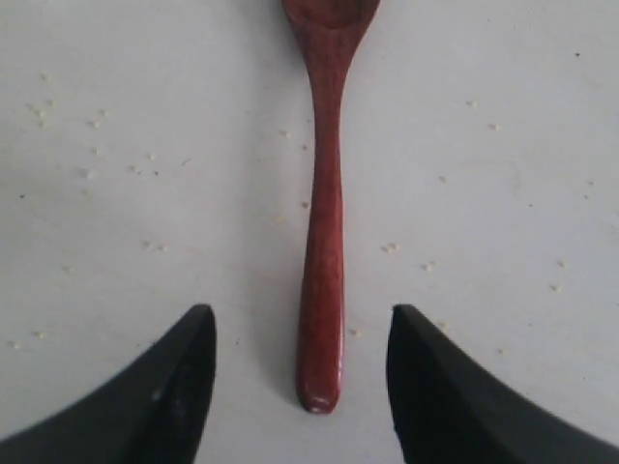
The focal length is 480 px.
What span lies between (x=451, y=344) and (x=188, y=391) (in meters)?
0.052

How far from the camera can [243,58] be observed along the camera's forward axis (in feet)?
0.585

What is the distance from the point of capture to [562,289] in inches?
7.17

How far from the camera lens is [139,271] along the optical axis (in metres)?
0.162

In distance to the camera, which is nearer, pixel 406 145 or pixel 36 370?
pixel 36 370

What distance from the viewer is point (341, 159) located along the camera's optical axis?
0.583ft

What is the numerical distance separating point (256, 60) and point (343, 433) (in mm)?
137

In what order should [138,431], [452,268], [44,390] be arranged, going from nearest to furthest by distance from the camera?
1. [138,431]
2. [44,390]
3. [452,268]

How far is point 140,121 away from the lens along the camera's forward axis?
0.170 meters

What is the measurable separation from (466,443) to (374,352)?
0.325 feet

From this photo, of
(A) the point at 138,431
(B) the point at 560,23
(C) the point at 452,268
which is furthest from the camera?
(B) the point at 560,23

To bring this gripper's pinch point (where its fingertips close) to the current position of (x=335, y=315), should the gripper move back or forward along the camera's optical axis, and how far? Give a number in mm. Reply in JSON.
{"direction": "forward", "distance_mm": 42}

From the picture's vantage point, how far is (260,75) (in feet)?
0.585

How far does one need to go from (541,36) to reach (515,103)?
32 millimetres

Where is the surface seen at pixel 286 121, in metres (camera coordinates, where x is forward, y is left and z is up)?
(0.177, 0.008, 0.034)

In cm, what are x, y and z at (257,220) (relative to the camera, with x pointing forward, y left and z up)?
(17.0, 1.8, -0.3)

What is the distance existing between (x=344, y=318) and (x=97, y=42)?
13.2cm

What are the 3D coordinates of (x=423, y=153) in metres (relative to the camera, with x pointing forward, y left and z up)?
(0.183, -0.044, 0.022)

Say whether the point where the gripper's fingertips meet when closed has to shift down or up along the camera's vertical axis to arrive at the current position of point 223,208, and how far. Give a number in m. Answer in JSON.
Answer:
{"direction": "up", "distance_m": 0.033}

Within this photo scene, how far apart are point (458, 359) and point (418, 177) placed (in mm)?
100

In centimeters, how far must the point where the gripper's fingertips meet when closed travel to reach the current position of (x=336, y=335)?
4.4

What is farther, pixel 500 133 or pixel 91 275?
pixel 500 133

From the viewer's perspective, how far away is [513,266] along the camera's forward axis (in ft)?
0.593

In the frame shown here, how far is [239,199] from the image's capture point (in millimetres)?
170

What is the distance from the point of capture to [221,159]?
171 millimetres

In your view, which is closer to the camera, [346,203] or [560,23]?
[346,203]

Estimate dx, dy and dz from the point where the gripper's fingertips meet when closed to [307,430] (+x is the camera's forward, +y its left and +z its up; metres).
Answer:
(0.041, 0.000, -0.042)
